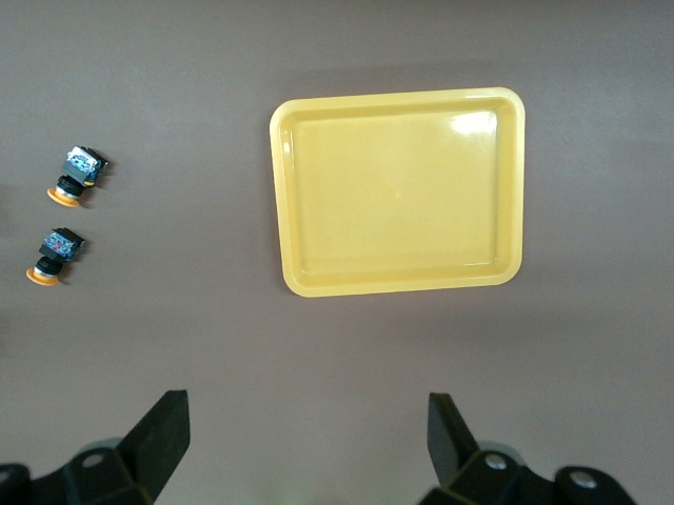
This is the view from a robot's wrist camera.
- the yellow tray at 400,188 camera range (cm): 57
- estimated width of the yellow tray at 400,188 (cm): 33
